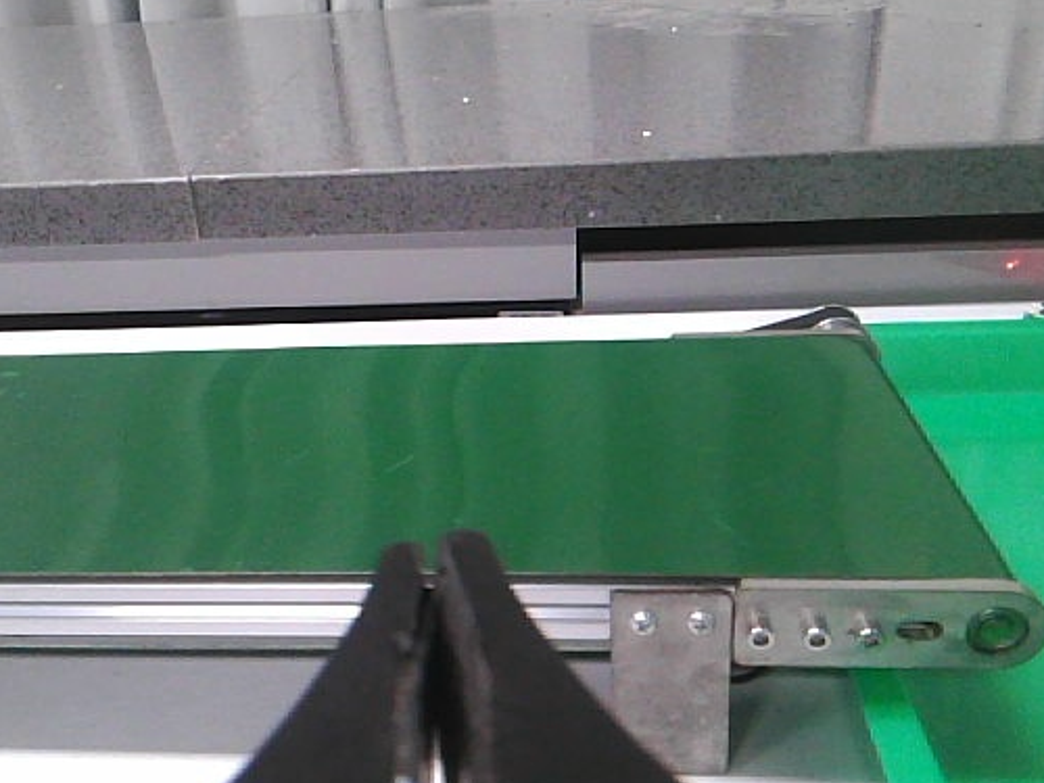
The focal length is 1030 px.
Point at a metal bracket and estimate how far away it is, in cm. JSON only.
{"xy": [669, 633], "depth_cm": 29.0}
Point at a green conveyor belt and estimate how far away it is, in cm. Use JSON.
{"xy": [994, 758], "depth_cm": 30.7}
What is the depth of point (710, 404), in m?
0.370
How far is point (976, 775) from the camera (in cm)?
30.2
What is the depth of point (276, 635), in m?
0.309
